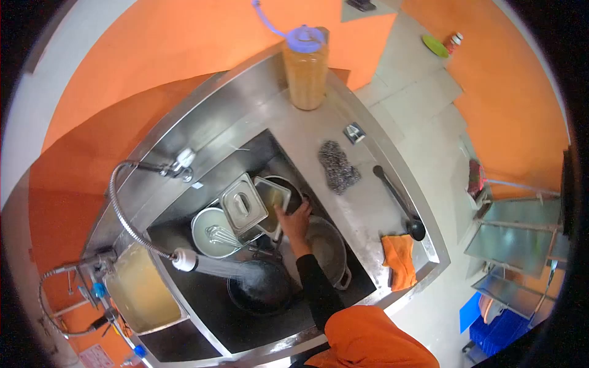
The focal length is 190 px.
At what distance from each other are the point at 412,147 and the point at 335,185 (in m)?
0.852

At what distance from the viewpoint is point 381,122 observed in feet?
2.919

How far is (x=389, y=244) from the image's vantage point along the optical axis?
0.387m

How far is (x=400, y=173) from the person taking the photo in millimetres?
397

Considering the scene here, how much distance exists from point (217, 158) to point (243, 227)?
0.899 ft

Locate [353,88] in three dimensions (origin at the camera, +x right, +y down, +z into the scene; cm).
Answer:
(31.5, -49.8, 76.1)

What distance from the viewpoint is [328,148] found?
0.422 metres

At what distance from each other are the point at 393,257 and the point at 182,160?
0.551 meters

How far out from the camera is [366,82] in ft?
2.370

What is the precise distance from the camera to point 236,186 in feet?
2.173

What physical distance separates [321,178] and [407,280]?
0.341 metres

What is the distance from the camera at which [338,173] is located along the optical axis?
397 millimetres

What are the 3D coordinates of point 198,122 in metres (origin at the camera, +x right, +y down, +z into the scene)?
(-0.232, -0.181, 0.425)

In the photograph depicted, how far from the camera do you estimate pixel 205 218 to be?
670 millimetres

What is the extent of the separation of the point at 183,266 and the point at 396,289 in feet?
1.652

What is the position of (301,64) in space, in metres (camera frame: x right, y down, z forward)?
(0.025, -0.225, 0.277)

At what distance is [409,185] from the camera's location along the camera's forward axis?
0.392 m

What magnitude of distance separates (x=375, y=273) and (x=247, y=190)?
1.572ft
